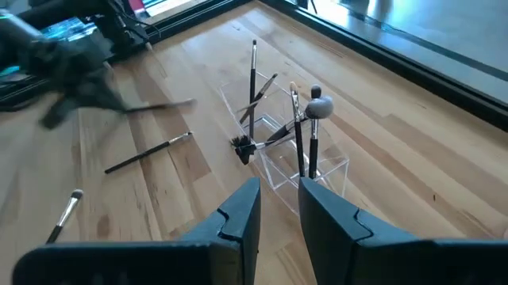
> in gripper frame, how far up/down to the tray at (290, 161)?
down: 3.4 inches
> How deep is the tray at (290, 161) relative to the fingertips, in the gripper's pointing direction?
8.3 inches
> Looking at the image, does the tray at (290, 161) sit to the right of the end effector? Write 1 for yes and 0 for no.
1
